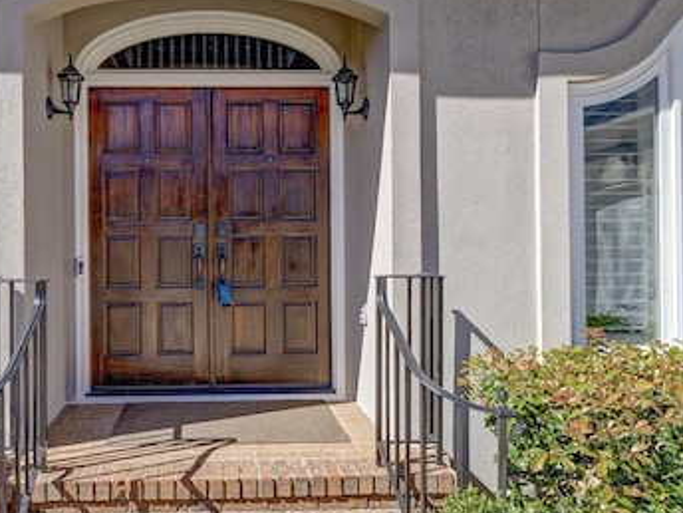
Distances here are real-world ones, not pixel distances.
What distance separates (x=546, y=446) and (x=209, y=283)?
2.57m

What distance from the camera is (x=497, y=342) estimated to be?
3.93 meters

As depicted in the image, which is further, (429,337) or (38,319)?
(429,337)

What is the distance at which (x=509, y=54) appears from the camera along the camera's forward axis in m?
3.90

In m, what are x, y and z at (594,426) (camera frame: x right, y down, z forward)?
(0.92, 0.63, 2.71)

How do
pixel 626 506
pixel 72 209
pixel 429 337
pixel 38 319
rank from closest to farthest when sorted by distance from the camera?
1. pixel 626 506
2. pixel 38 319
3. pixel 429 337
4. pixel 72 209

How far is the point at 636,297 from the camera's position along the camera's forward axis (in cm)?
416

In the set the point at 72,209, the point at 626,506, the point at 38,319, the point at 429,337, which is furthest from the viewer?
the point at 72,209

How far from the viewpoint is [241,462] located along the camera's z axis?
3.41 metres

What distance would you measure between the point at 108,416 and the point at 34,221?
1.34 m

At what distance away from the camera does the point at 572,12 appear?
3.97 metres

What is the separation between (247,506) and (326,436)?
0.75 meters

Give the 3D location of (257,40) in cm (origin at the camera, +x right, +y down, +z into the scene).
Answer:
(-61, -154, 466)

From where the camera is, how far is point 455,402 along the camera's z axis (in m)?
2.84

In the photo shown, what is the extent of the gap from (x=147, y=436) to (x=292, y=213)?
186 cm

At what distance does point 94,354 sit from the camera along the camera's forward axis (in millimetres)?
4506

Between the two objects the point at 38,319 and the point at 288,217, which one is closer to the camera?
the point at 38,319

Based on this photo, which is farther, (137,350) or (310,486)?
(137,350)

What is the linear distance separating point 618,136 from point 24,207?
3366 millimetres

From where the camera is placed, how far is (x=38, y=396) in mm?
3187

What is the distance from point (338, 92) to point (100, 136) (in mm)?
1691

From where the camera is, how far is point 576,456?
279cm

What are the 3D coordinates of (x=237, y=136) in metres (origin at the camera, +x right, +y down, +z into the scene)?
(-0.75, -0.86, 4.66)
